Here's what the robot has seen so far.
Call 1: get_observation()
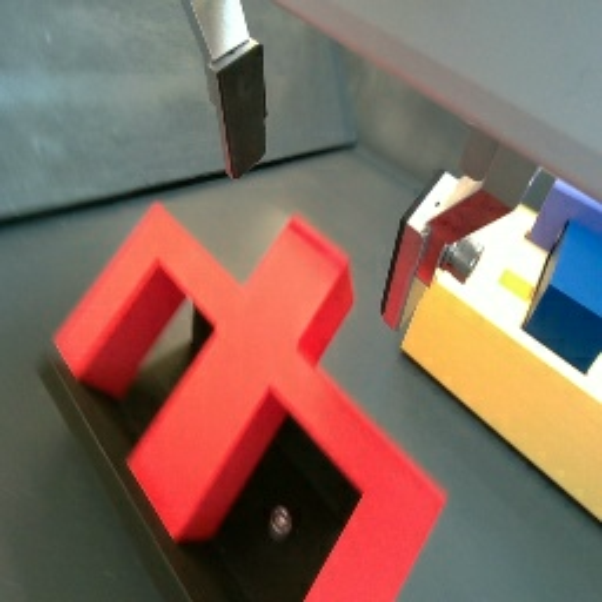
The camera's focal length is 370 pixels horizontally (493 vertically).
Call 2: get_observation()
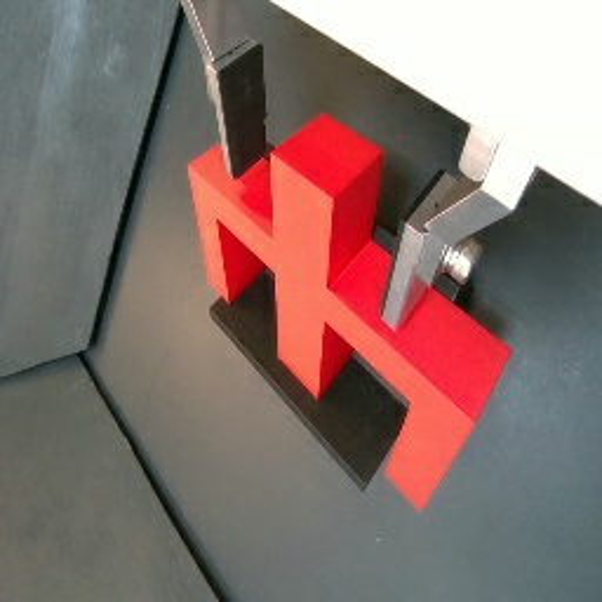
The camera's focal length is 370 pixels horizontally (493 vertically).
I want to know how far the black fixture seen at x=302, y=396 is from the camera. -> 19.6 cm
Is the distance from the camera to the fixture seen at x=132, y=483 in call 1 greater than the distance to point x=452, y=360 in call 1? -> no
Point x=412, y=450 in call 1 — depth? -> 21.8 cm
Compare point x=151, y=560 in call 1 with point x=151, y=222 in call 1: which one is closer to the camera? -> point x=151, y=560 in call 1
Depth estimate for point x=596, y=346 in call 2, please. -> 15.7 cm
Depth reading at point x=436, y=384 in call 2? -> 12.4 cm
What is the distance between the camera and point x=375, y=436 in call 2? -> 18.5 cm
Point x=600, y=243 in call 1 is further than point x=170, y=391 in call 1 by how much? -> 8.9 cm
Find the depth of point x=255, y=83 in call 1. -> 15.1 cm
